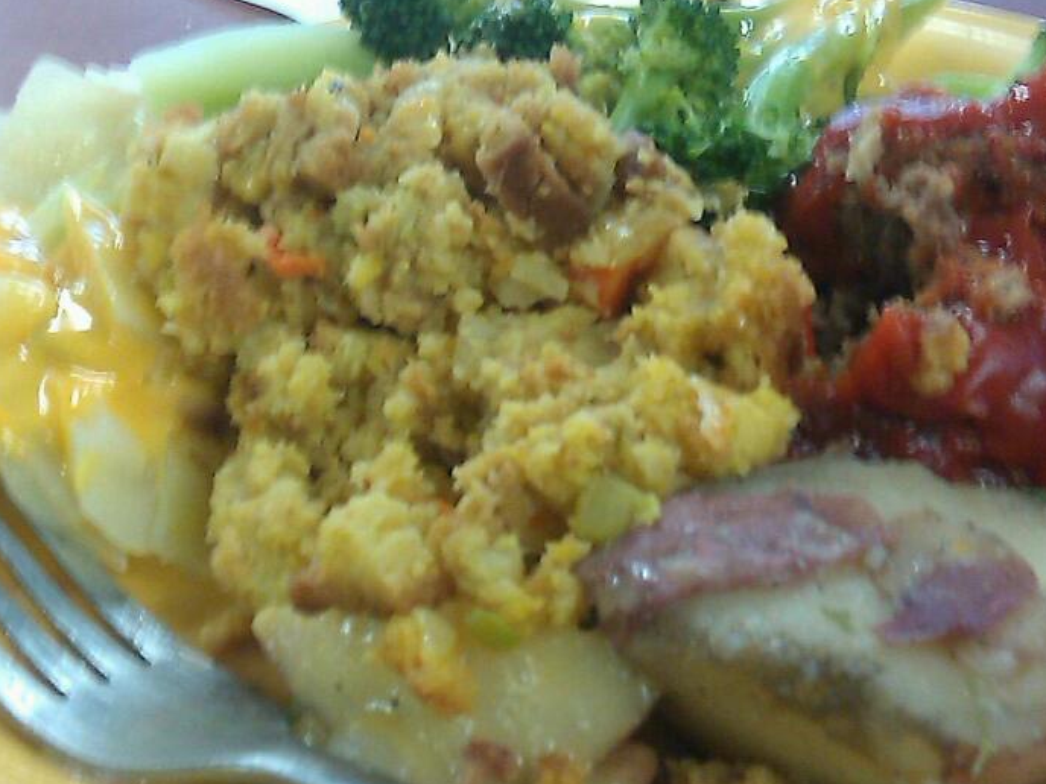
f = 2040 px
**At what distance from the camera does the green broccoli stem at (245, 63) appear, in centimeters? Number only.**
38.9

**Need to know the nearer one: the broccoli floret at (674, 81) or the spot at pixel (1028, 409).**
spot at pixel (1028, 409)

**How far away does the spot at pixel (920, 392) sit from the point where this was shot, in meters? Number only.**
0.303

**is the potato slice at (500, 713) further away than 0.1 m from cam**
yep

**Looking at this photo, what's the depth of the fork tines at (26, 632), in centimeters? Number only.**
29.8

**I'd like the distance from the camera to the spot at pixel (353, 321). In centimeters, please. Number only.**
31.9

